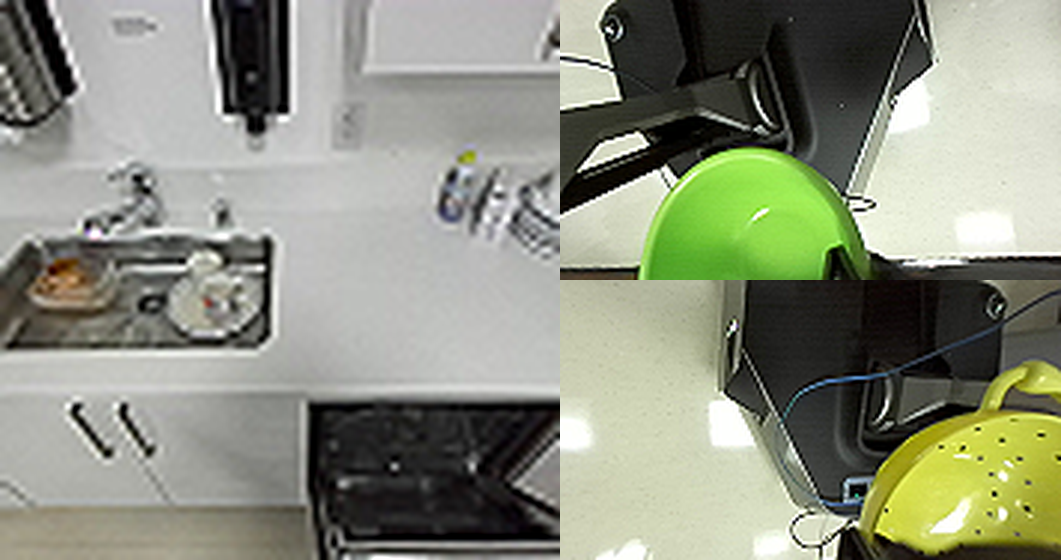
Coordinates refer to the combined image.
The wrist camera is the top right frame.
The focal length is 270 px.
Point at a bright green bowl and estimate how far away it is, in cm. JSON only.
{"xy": [746, 224], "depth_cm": 19.3}
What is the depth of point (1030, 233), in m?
0.68
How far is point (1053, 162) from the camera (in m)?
0.63
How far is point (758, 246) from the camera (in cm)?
18.7
